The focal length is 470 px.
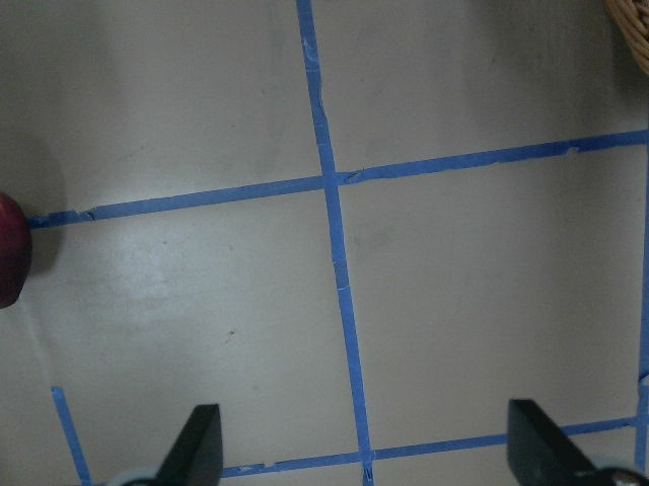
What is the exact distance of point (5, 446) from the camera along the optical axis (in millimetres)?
401

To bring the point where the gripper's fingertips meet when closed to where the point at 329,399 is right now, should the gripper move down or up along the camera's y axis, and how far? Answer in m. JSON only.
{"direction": "down", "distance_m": 0.072}

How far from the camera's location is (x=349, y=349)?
0.379m

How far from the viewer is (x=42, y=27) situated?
315 mm

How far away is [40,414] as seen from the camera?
0.392 m

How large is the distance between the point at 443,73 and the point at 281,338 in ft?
0.759

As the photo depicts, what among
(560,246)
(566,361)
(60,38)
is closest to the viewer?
(60,38)

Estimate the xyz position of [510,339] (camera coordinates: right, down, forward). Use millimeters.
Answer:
(147, 78, 378)

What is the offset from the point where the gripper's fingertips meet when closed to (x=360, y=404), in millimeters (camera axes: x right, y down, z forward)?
(16, 77, 232)

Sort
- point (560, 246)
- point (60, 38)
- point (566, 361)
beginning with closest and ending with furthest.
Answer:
point (60, 38)
point (560, 246)
point (566, 361)

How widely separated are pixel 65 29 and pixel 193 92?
93 millimetres

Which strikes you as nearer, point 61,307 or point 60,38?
point 60,38

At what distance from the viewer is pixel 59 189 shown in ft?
1.126

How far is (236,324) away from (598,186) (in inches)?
11.49

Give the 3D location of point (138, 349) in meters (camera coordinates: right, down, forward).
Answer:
(-0.150, 0.086, 0.377)

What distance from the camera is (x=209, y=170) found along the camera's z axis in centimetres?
34.0

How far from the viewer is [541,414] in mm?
131

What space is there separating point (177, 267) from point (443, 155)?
0.214 meters

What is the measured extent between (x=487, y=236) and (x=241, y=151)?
0.630ft

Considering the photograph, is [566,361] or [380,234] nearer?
[380,234]

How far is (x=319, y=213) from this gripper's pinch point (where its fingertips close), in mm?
206

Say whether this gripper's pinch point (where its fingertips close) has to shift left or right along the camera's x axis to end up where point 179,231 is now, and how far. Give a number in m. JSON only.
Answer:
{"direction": "left", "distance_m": 0.121}

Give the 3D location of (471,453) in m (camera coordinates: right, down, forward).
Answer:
(0.124, 0.182, 0.406)

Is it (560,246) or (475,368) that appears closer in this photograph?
(560,246)

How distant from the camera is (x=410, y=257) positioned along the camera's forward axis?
0.359 meters

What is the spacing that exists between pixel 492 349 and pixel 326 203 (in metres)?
0.180

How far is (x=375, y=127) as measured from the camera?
0.333 meters
